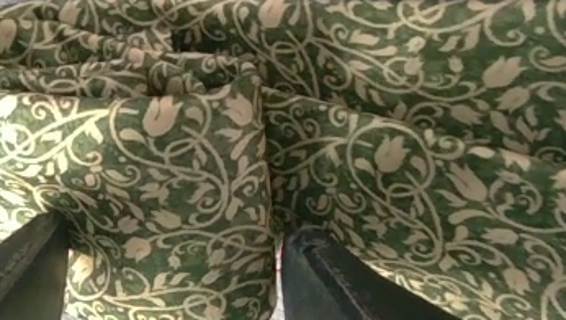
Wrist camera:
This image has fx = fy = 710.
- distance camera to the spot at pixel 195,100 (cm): 12
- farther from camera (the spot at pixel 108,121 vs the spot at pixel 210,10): spot at pixel 210,10
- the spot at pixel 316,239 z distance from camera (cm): 13
